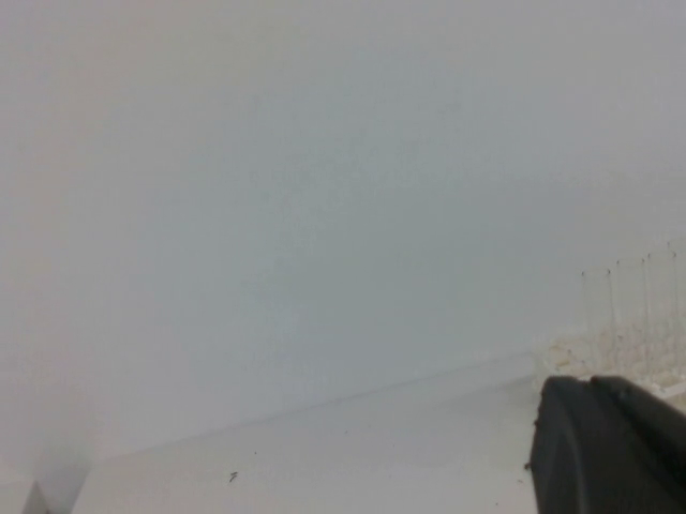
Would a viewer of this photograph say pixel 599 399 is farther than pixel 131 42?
No

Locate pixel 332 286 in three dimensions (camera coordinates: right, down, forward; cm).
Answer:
(-1.1, 2.2, 57.5)

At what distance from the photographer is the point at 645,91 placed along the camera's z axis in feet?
1.890

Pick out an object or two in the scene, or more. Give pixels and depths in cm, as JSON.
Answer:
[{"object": "tubes", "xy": [632, 290], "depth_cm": 52.2}, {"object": "rack", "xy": [616, 347], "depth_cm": 47.6}]

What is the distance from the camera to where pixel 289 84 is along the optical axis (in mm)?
521

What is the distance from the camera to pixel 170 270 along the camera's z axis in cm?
54.6

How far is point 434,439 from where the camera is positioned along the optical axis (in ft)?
1.659

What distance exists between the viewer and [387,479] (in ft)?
1.552

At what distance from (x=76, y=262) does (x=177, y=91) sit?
16.1 centimetres

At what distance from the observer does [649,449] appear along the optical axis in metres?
0.088

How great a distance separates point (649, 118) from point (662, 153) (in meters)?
0.036

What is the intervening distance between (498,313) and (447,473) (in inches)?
7.66

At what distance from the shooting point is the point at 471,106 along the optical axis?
55.2 cm

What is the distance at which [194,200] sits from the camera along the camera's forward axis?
0.534 metres

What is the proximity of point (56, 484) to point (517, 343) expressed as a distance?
43.7 centimetres

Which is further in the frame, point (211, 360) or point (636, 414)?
point (211, 360)

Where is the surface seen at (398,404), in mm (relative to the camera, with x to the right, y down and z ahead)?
(46, 125, 571)
